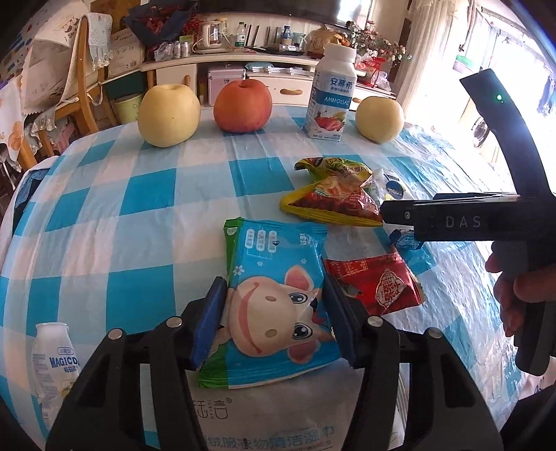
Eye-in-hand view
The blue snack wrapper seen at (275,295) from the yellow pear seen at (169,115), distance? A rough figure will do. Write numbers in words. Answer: twenty-one centimetres
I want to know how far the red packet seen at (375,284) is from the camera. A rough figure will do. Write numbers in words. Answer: twelve centimetres
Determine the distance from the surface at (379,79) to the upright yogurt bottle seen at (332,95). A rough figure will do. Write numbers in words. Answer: one hundred fifty-two centimetres
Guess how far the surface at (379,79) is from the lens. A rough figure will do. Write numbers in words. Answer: one hundred seventeen centimetres
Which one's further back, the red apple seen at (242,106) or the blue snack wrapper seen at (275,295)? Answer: the red apple
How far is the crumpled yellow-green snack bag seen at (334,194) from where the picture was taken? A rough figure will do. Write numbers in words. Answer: sixteen centimetres
